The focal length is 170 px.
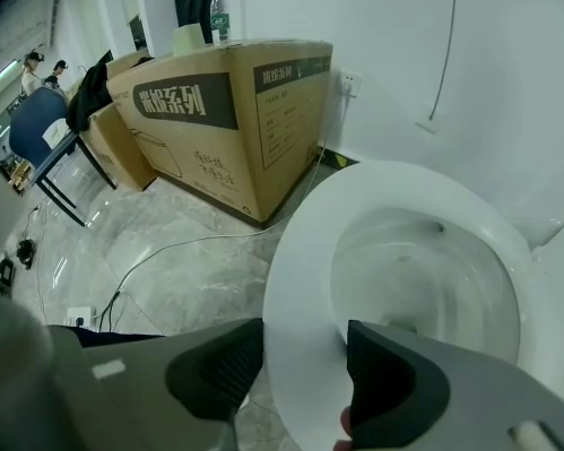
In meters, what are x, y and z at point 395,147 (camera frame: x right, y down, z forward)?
(0.463, -0.343, 0.600)

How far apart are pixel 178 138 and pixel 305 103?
0.382 meters

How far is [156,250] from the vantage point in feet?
2.059

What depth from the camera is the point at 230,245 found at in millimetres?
623

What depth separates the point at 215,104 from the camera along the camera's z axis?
0.948 feet

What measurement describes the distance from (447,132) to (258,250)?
83.0cm

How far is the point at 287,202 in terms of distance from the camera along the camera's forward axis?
0.712 m

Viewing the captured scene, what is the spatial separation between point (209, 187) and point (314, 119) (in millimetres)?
450

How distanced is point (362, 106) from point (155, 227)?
99.5cm

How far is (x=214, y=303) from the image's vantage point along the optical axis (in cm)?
51.5

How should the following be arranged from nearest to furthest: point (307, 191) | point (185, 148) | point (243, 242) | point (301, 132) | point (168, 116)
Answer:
1. point (168, 116)
2. point (185, 148)
3. point (301, 132)
4. point (243, 242)
5. point (307, 191)

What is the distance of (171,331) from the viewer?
18.38 inches

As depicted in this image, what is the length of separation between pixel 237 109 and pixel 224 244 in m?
0.462

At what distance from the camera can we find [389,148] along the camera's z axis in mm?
619

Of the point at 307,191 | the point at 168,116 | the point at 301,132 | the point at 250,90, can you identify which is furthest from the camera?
the point at 307,191

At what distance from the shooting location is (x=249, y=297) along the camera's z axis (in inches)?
20.47

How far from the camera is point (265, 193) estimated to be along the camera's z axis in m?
0.519

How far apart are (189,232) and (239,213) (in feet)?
0.743

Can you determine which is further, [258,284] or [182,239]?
[182,239]

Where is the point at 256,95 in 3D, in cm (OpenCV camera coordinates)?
(-5.5, -24.6, 28.9)

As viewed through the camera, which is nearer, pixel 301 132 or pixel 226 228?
pixel 301 132

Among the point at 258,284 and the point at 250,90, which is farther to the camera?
the point at 258,284

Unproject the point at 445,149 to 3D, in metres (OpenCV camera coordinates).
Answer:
(0.616, -0.316, 0.460)
